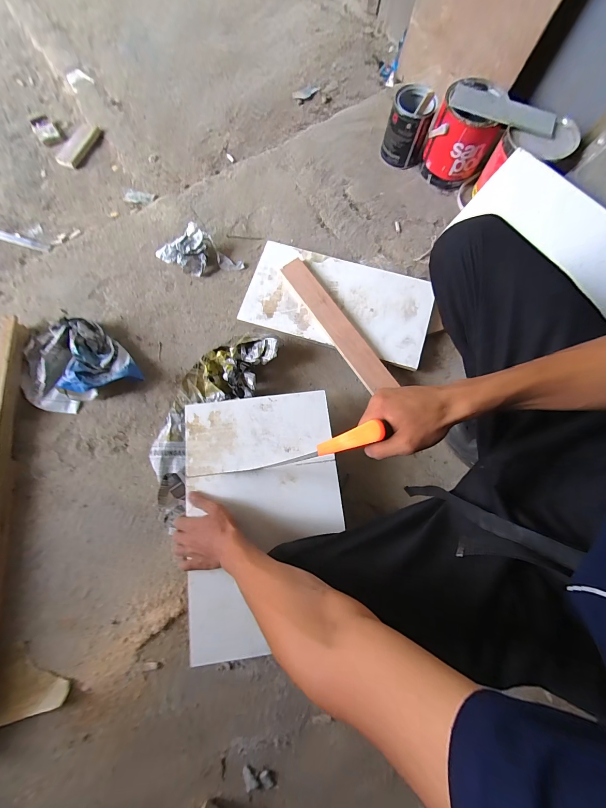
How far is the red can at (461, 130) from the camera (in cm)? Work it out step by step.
Edges: (487, 80), (439, 189)
Physical size ≈ 30.5 cm
Size in the image = √((487 - 439)² + (189 - 80)²) = 119 px
Focal length ≈ 290 px
Depth = focal length · physical size / size in the image = 290 · 30.5 / 119 = 74.3 cm
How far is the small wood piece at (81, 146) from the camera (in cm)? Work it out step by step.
Edges: (93, 125), (64, 167)
Physical size ≈ 14.8 cm
Size in the image = √((93 - 64)² + (167 - 125)²) = 51 px
Depth = focal length · physical size / size in the image = 290 · 14.8 / 51 = 84.2 cm
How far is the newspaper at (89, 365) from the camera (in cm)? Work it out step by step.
Edges: (24, 396), (123, 347)
Physical size ≈ 23.9 cm
Size in the image = √((123 - 24)² + (396 - 347)²) = 110 px
Depth = focal length · physical size / size in the image = 290 · 23.9 / 110 = 63.0 cm
